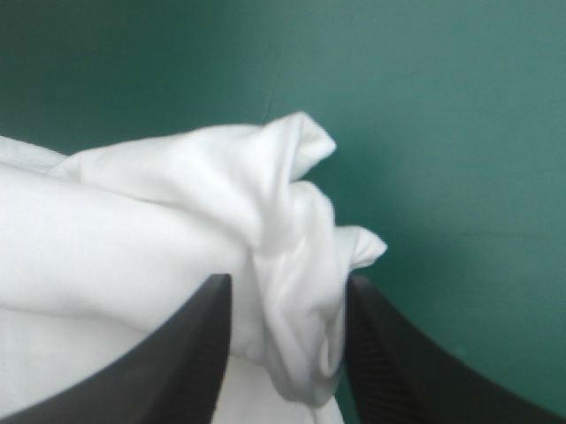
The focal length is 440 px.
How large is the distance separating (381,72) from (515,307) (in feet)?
0.326

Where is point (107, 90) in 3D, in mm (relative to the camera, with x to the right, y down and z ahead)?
(-71, -41, 180)

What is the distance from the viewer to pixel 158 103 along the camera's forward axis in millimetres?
177

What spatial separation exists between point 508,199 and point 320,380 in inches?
3.74

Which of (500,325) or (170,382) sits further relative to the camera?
(500,325)

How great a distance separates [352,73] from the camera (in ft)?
0.538

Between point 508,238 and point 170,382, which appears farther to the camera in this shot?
point 508,238

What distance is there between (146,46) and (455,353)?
0.169 meters

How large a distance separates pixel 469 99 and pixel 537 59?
26mm

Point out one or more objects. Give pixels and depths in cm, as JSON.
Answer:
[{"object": "T-shirt", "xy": [286, 283], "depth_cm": 12.0}]

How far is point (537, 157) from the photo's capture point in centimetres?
15.7

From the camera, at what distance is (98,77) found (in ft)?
0.590

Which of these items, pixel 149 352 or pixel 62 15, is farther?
pixel 62 15

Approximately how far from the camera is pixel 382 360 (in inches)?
3.30

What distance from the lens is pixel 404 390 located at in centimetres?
6.9

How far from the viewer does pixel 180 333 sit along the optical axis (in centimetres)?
8.7

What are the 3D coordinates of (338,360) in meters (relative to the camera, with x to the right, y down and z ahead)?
(0.015, 0.046, 0.120)

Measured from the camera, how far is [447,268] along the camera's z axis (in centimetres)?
16.4
